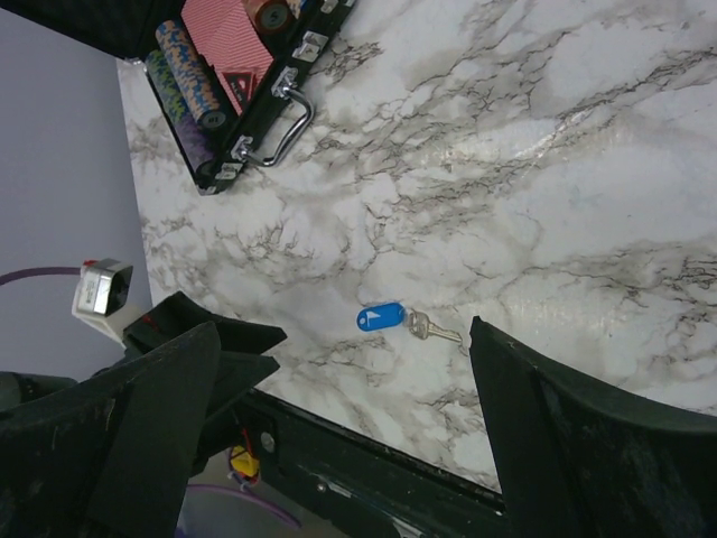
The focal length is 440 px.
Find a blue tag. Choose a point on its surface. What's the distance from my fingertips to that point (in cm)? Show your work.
Where the fingertips would meet: at (343, 329), depth ≈ 14.9 cm
Blue tag: at (374, 318), depth ≈ 41.4 cm
Ahead = object depth − fingertip depth = 41.4 − 14.9 = 26.5 cm
Right of the fingertips ≈ 1.8 cm
Down from the fingertips ≈ 2.5 cm
Straight-line distance = √(ahead² + right² + down²) = √(26.5² + 1.8² + 2.5²) = 26.7 cm
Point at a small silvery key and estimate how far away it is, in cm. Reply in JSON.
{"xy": [421, 327], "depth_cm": 39.9}
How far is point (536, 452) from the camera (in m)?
0.09
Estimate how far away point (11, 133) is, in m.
0.65
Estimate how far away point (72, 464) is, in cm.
7.3
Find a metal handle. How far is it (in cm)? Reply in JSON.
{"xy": [287, 90], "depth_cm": 41.1}
